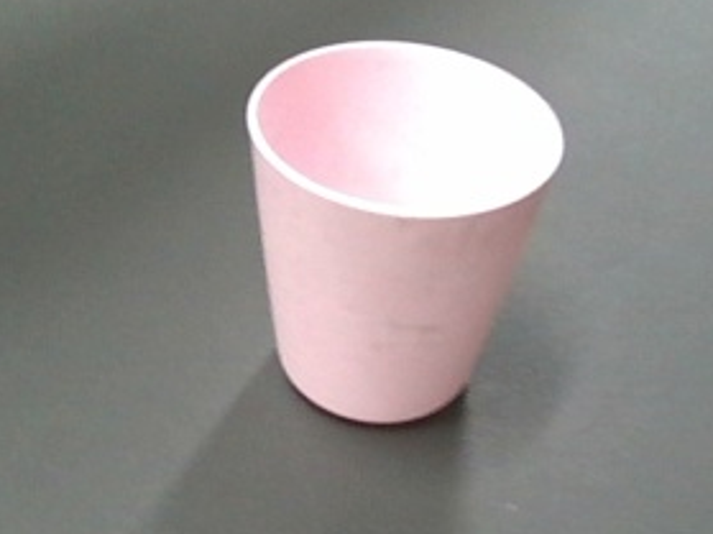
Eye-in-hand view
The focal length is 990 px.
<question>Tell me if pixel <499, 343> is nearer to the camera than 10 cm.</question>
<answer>no</answer>
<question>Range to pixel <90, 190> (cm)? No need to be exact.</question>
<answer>35</answer>
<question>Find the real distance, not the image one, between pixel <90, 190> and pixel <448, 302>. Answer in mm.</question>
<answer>162</answer>
